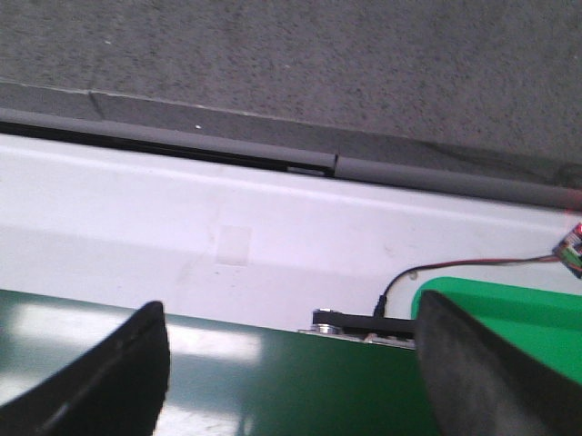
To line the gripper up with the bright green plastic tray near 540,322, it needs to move 21.5 cm right.
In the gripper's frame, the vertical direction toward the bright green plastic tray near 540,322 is down.
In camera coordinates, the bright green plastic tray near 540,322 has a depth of 39.3 cm.
